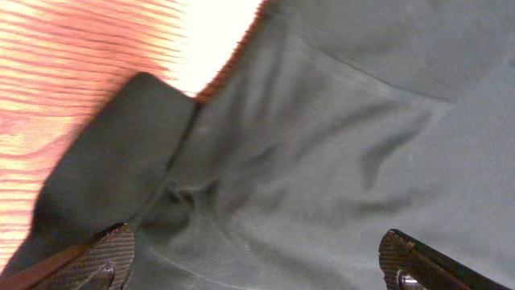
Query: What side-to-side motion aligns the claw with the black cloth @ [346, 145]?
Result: Right: 6.7 centimeters
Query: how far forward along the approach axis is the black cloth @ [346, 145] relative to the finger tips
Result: 10.9 centimeters
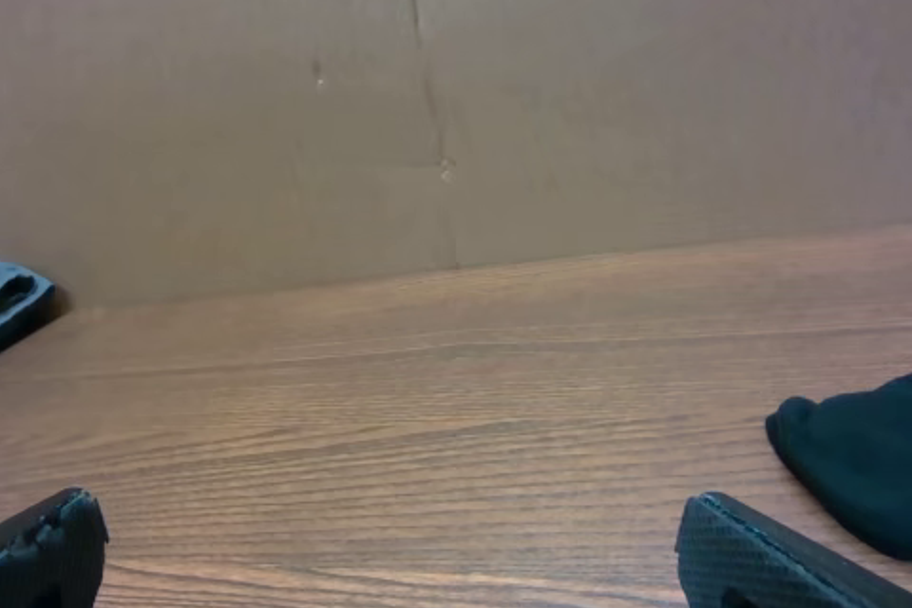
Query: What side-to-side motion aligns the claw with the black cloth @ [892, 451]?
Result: Right: 24.3 centimeters
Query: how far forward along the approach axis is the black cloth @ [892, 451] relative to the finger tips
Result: 16.9 centimeters
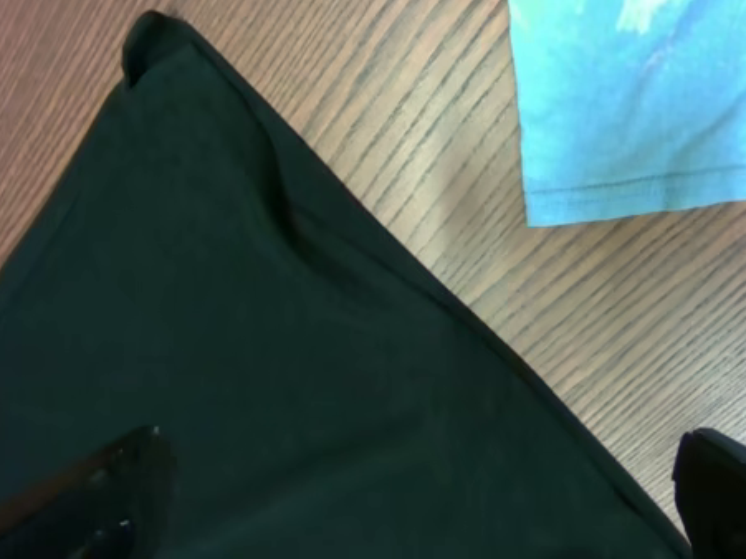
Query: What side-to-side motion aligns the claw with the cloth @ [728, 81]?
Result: Right: 12.7 centimeters
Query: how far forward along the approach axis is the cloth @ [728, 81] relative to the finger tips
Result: 16.3 centimeters
